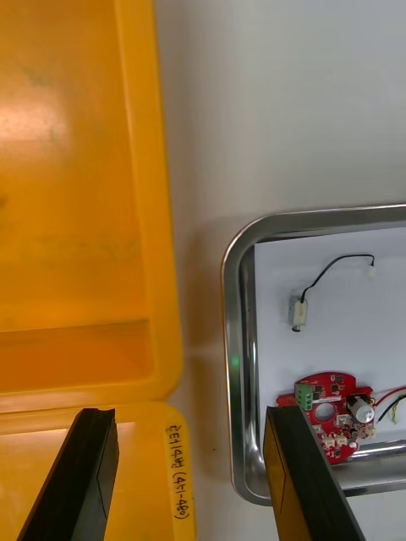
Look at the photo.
Which of pixel (x=236, y=295) or pixel (x=219, y=429) is the shorter distance from the camera?
pixel (x=236, y=295)
Who's closer to the camera, pixel (x=109, y=376) or pixel (x=352, y=367)?
pixel (x=109, y=376)
Between pixel (x=176, y=319) and pixel (x=212, y=362), which is further from where the shot was taken?
pixel (x=212, y=362)
Tell me the distance between the camera and pixel (x=79, y=26).
approximately 19.1 centimeters
How far is pixel (x=352, y=367) located from pixel (x=219, y=429)?
approximately 12.8 centimeters
What's the 3D distance pixel (x=212, y=362) to pixel (x=79, y=26)?
approximately 24.8 centimeters
